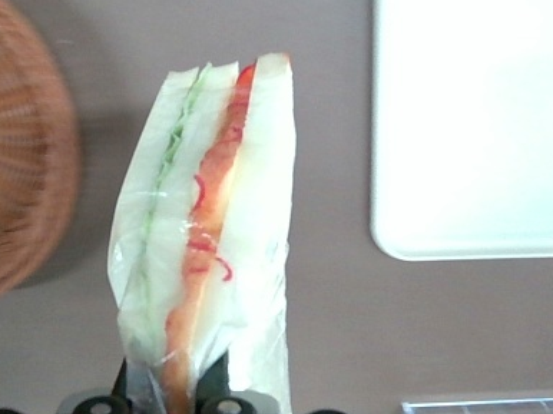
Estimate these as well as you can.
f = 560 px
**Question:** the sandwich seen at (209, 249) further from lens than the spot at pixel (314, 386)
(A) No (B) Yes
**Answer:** A

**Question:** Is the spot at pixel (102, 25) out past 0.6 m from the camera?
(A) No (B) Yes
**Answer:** A

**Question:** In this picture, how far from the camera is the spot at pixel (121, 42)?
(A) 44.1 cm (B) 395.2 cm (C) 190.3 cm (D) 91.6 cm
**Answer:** A

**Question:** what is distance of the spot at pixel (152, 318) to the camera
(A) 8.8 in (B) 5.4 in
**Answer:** B

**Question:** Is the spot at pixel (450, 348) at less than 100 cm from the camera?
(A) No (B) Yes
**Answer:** B

